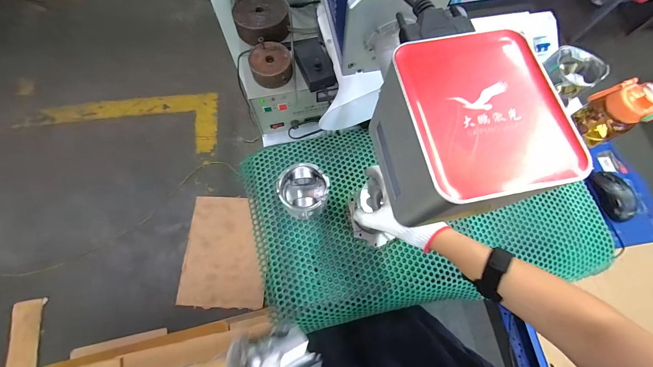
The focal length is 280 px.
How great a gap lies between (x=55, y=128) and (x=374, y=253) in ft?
5.670

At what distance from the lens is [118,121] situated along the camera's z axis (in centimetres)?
159.6

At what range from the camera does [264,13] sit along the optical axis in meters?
0.509

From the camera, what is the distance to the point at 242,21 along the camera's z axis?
0.493 metres

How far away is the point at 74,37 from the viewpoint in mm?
1402

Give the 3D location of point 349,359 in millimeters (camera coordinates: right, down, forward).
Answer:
(45, 339, 532)

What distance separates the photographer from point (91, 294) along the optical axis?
1234mm

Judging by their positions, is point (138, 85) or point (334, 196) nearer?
point (334, 196)

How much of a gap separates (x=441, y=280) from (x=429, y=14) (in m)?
0.469

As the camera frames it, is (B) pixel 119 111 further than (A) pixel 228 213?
Yes

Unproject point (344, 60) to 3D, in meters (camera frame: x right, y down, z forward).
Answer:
(0.021, -0.142, 0.317)

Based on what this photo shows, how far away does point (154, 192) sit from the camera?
1.315 meters

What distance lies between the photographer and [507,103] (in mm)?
184

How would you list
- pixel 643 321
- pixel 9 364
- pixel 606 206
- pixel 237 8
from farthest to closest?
1. pixel 643 321
2. pixel 9 364
3. pixel 606 206
4. pixel 237 8

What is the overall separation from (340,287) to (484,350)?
1039mm

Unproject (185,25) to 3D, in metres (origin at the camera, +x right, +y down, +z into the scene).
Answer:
(-0.953, -1.067, 1.864)

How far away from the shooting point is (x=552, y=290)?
30.2cm

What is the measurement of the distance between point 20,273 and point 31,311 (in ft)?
0.559

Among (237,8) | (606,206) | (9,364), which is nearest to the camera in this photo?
(237,8)

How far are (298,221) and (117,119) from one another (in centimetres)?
161.0

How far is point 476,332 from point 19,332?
1.896 m

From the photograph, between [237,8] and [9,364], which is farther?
[9,364]

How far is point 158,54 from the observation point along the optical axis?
1.642m
